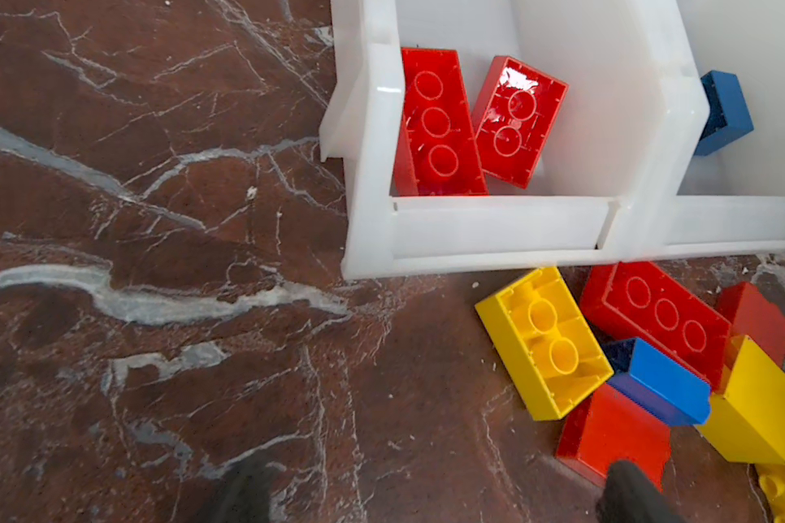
Assuming the lens faces south, is the blue lego located at (x=726, y=127) west or east of the yellow brick located at (x=531, y=317)? -> West
If the photo were mistakenly rotated 180 degrees and then flipped top-to-bottom, which side of centre would the blue lego located at (x=726, y=127) be on, left or right? -> Left
If the yellow brick located at (x=531, y=317) were dragged vertically to the bottom of the photo, would the bottom-right quarter contain it? -> Yes
Sweeping sideways from the photo's centre, which direction gets you to the edge without ever passing the red lego located at (x=635, y=300), left or right? -> Left
